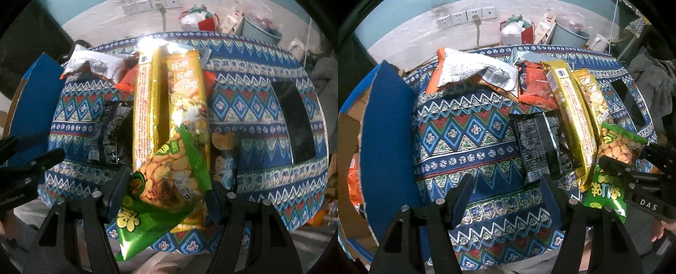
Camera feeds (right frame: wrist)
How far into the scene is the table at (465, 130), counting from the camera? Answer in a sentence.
Seen from the camera, the table at (465, 130) lies at a depth of 18.9 cm.

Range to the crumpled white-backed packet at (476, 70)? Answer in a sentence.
Judging by eye, the crumpled white-backed packet at (476, 70) is 14.8 cm from the camera.

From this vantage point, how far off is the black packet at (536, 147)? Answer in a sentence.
The depth at the black packet at (536, 147) is 16.6 cm.

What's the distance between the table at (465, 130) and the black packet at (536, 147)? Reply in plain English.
Straight-line distance, the table at (465, 130) to the black packet at (536, 147): 10.8 cm.

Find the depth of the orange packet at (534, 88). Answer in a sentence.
The depth of the orange packet at (534, 88) is 19.5 cm.

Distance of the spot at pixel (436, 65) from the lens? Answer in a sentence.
Looking through the camera, the spot at pixel (436, 65) is about 15.7 cm away.

